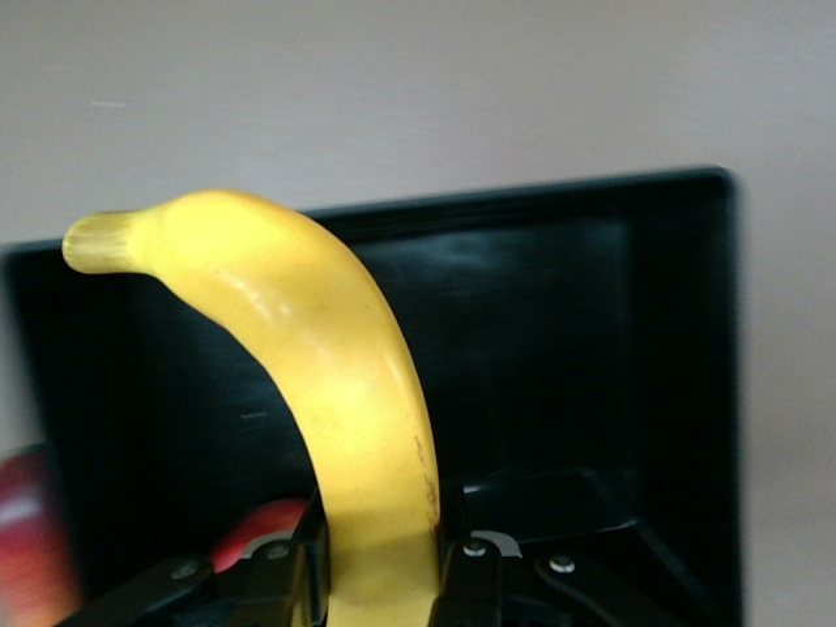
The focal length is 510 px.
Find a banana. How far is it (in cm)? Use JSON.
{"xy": [254, 264], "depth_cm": 11.5}
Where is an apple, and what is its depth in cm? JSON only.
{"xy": [280, 515], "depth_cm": 30.4}
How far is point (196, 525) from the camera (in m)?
0.325
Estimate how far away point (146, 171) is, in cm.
29.0
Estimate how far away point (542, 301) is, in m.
0.313
